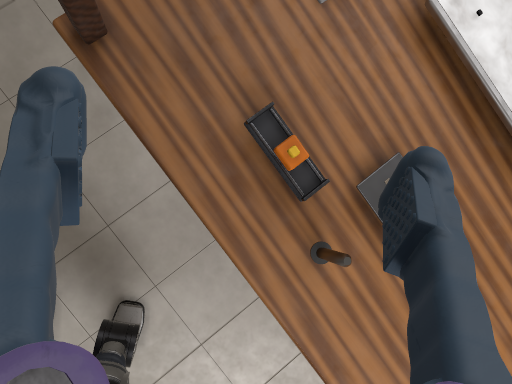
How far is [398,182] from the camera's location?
0.442ft

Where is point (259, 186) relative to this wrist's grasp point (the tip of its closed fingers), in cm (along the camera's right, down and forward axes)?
(1.1, 0.3, 80.2)

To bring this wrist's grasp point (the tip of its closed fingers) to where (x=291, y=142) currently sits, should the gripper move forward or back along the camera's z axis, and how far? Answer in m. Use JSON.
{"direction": "forward", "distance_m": 0.730}

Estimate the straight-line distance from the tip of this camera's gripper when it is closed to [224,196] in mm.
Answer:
789

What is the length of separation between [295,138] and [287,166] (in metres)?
0.063

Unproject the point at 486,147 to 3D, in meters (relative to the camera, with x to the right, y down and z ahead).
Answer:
(0.602, -0.116, 1.055)

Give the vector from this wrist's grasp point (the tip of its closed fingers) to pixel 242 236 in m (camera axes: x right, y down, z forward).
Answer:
(-0.028, 0.117, 0.790)

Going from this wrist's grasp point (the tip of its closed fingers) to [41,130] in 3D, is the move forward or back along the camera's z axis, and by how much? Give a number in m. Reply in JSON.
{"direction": "back", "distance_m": 0.038}

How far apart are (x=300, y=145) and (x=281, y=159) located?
0.167 feet

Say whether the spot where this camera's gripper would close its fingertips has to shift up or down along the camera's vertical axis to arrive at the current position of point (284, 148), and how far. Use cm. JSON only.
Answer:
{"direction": "up", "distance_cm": 7.7}

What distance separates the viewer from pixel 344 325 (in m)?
0.963

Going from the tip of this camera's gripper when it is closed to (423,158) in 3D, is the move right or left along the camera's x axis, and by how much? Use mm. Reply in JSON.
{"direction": "right", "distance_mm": 56}

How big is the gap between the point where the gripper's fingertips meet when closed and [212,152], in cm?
79.3

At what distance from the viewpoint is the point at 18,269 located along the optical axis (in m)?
0.068

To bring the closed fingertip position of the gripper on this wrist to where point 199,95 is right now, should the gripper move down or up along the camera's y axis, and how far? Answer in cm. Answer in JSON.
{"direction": "up", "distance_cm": 20.4}

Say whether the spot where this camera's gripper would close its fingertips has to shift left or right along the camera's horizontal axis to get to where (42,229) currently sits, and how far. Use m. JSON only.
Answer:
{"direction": "left", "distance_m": 0.038}

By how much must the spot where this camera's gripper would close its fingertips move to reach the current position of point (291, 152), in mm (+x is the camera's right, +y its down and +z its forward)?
(77, -68, 717)

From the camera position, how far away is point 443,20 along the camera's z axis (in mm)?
966

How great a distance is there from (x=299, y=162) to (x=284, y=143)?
52 millimetres

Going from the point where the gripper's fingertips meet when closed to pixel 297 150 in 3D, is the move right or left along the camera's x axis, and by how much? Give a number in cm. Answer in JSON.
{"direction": "right", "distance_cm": 9.0}
